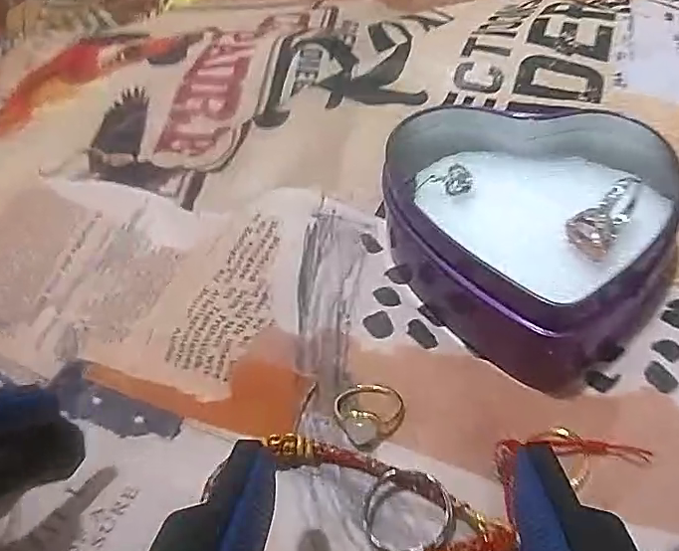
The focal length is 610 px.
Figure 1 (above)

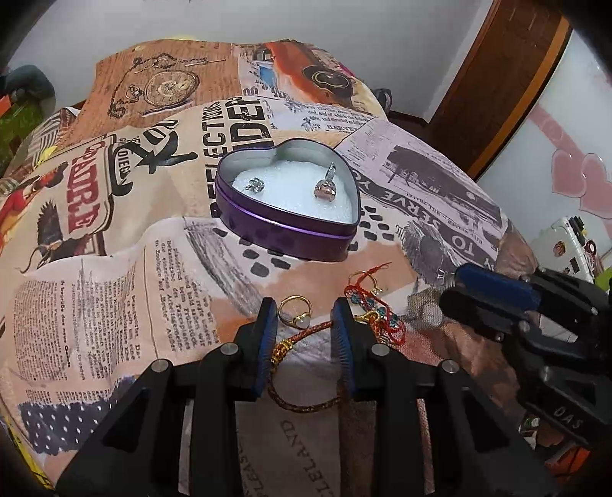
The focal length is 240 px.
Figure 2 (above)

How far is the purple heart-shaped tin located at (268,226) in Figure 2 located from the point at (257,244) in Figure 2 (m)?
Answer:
Somewhere around 0.019 meters.
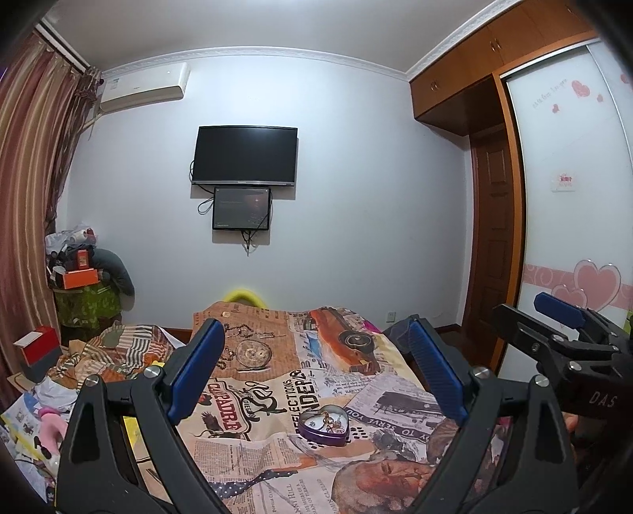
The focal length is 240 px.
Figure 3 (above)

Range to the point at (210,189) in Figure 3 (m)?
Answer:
It's about 1.538 meters away.
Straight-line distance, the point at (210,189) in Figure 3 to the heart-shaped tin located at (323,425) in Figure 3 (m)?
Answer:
Looks like 1.587 meters.
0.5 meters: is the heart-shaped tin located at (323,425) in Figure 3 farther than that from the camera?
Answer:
no
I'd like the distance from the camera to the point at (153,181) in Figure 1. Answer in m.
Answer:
Roughly 0.279 meters from the viewpoint.
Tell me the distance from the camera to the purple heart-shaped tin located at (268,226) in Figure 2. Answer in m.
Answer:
The camera is 0.133 meters from the purple heart-shaped tin located at (268,226) in Figure 2.
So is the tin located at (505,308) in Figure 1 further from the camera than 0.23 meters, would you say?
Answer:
no
